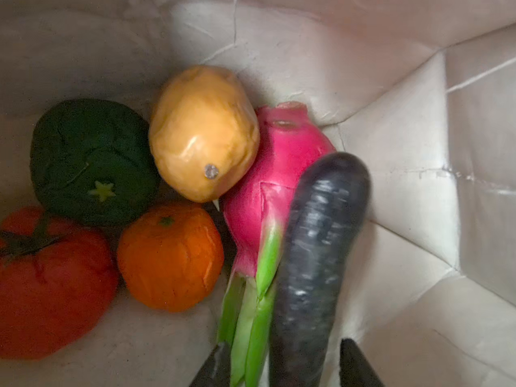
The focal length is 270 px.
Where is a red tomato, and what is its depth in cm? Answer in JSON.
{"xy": [29, 303], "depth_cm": 12.8}
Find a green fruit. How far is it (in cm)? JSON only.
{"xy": [94, 174], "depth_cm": 13.6}
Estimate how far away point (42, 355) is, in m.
0.142
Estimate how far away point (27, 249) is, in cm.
13.8
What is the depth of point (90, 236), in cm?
15.5
